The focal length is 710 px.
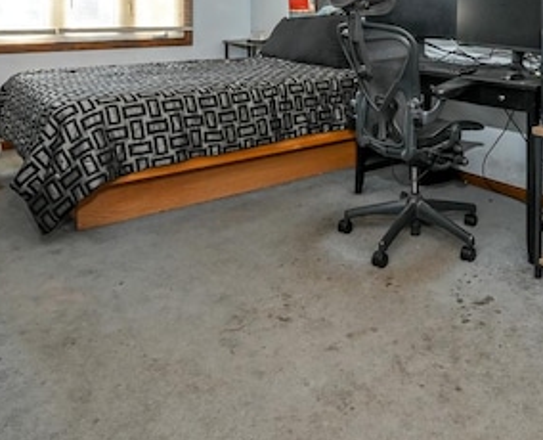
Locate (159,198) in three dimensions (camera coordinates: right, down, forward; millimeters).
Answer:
(-613, -114, 4163)

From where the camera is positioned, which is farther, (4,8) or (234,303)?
(4,8)

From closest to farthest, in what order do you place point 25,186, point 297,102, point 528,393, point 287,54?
1. point 528,393
2. point 25,186
3. point 297,102
4. point 287,54

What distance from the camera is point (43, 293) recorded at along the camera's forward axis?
3.04m

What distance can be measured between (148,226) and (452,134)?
1689 mm

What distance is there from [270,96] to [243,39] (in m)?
2.73

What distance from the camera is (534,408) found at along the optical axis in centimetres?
193

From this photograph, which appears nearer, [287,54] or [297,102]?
[297,102]

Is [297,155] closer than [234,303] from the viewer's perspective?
No

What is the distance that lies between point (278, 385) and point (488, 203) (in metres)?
2.31

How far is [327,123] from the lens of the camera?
455 centimetres

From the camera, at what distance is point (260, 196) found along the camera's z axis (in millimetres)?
4391

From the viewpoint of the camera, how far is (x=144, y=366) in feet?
7.79

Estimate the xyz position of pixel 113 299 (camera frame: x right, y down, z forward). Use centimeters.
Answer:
(-62, 33, 296)

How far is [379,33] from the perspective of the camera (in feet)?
10.2

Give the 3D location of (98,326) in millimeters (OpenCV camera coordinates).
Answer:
(-624, 397, 2706)

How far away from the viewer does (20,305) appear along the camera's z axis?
2932 millimetres

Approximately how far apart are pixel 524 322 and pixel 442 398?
25.5 inches

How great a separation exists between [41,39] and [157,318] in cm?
390

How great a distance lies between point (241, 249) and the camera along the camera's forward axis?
3.47 m

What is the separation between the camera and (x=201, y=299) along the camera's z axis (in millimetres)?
2905

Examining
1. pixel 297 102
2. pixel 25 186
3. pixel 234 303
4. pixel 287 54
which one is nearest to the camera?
pixel 234 303

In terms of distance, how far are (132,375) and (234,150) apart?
6.84 feet
